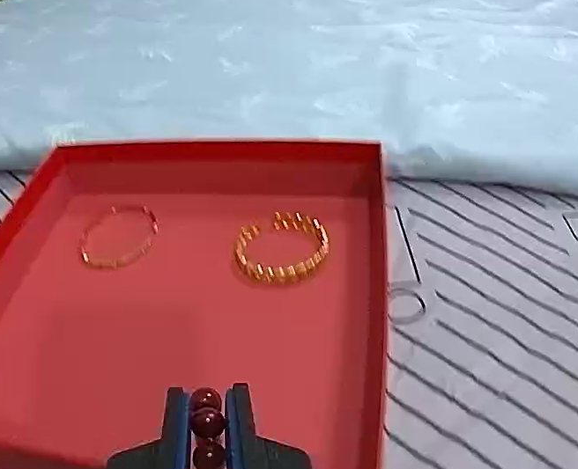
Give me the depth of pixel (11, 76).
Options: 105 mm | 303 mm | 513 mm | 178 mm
513 mm
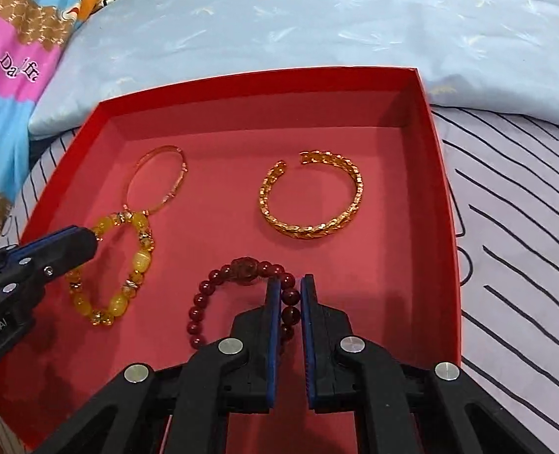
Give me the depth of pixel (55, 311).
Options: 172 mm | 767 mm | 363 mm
172 mm
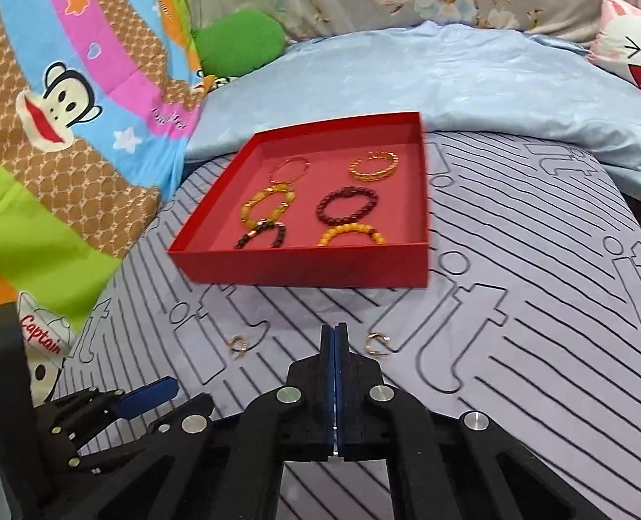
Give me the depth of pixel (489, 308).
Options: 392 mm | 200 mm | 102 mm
200 mm
